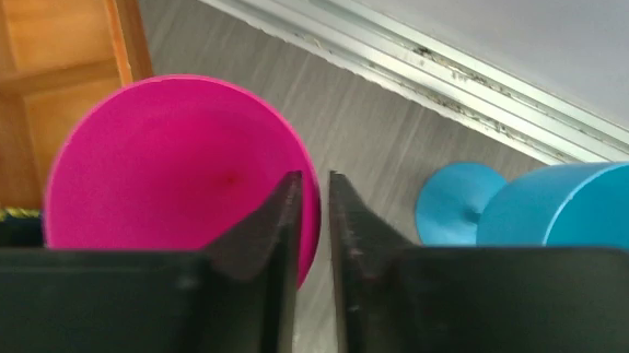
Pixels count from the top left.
<question>Would sliding the pink plastic cup seen at (x=177, y=155) rightward in the image start closing the horizontal gap to the turquoise plastic cup seen at (x=617, y=204)?</question>
<answer>yes</answer>
<question>In a 1x2 grid whose cells are indexed by decreasing x, which cell contains the pink plastic cup seen at (x=177, y=155), column 0 or column 1?</question>
<answer>column 1</answer>
<question>If the image were rotated by two quarter turns, would the compartmented wooden tray seen at (x=60, y=35) sit on the right or left?</question>
<answer>right</answer>
<question>If someone said the camera shows the turquoise plastic cup seen at (x=617, y=204) on the gripper's right, would you agree or disagree?</question>
<answer>agree</answer>
<question>Which side edge of the frame is the compartmented wooden tray seen at (x=60, y=35) farthest from: right or left?</question>
<answer>right</answer>
